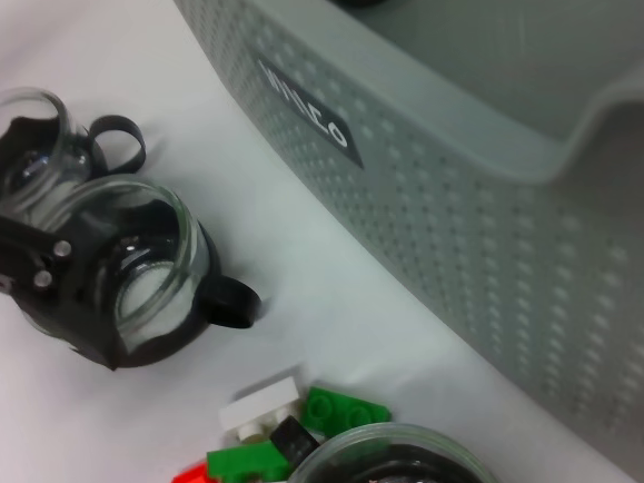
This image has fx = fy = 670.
Query: Report the depth value at the bin wall seen at (469, 196).
1: 30.6 cm 2: 14.7 cm
Result: 2
Query: If you stretched a string from the surface at (432, 220) straight to the bin wall seen at (469, 196), how long would it be?
1: 1.6 cm 2: 3.2 cm
Result: 2
Query: In this picture, how far from the camera is the surface at (47, 392)?
1: 30.0 cm 2: 64.7 cm
Result: 1
Query: Find the distance between the surface at (399, 220) and the camera.
1: 11.2 cm 2: 6.3 cm 3: 20.1 cm
Result: 3
Query: How far off is the surface at (227, 174) from whoever took this picture?
1: 209.9 cm 2: 113.8 cm 3: 61.7 cm 4: 33.5 cm
Result: 4
Query: Check the photo: how much farther is the surface at (200, 317) than the surface at (581, 139)?
1: 12.7 cm 2: 19.0 cm
Result: 2
Query: Which would the camera see as farther away: the surface at (432, 220) or the surface at (338, 441)?
1: the surface at (338, 441) 2: the surface at (432, 220)
Result: 1
